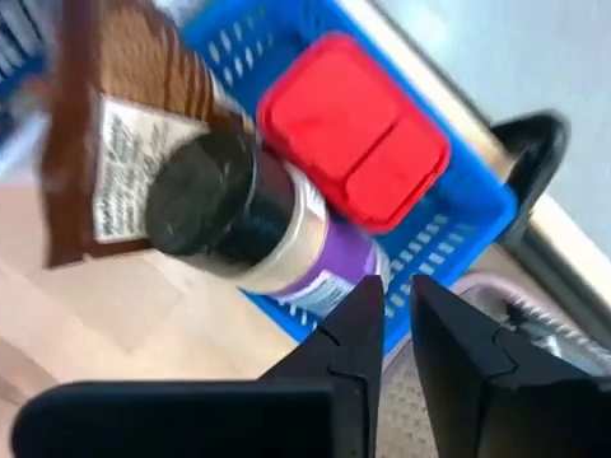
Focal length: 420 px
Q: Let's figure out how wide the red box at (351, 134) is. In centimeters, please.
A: Approximately 4.6 cm.
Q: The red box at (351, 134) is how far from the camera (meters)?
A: Approximately 0.148 m.
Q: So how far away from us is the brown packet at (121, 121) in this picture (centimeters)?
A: Approximately 10.7 cm.
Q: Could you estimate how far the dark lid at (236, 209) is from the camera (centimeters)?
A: Approximately 11.5 cm.
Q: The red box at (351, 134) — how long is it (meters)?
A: Approximately 0.065 m.
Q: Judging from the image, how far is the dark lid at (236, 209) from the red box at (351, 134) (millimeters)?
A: Approximately 53 mm.
